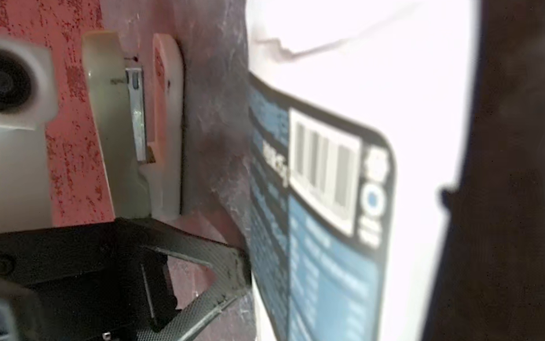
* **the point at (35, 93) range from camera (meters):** 0.17
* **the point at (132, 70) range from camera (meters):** 0.20
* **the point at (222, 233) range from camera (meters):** 0.18
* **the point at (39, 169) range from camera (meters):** 0.18
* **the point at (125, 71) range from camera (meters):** 0.20
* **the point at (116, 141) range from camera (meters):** 0.21
